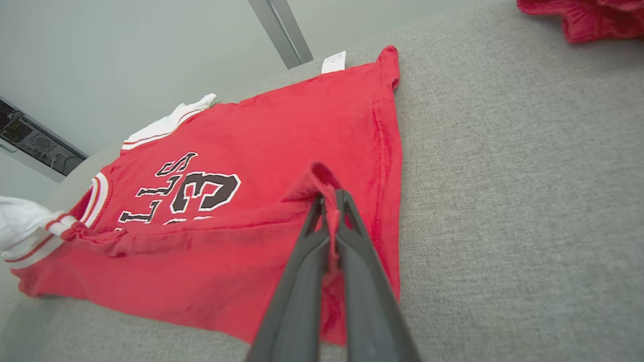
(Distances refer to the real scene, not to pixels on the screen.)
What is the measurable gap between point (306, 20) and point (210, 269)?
0.586 meters

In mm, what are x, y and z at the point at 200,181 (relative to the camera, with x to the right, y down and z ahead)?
(-118, 0, 249)

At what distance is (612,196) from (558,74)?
0.323 feet

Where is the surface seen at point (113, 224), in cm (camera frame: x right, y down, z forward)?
(-22.5, 4.7, 27.4)

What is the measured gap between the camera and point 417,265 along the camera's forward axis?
0.137 meters

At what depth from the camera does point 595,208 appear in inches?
4.67

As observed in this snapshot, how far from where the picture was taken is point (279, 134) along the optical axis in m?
0.246

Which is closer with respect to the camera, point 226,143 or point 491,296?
point 491,296

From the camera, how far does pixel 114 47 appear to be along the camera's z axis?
0.664 m

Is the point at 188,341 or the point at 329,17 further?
the point at 329,17

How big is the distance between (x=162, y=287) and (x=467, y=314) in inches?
7.87

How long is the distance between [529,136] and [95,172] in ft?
1.932

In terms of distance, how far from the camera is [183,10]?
1.896 ft

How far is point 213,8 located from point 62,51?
1.615 ft

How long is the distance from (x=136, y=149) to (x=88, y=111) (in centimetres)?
73.3

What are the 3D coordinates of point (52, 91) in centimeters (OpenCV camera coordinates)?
(-87.7, -29.2, 79.7)

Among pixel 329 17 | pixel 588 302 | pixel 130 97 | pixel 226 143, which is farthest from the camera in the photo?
pixel 130 97

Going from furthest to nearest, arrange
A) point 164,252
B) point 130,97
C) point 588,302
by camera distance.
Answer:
point 130,97
point 164,252
point 588,302

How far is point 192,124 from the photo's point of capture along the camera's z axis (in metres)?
0.343

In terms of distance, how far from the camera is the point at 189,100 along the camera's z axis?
2.580 ft

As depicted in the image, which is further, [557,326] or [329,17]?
[329,17]

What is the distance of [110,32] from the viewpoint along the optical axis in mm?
631

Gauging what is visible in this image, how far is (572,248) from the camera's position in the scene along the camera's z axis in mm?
114
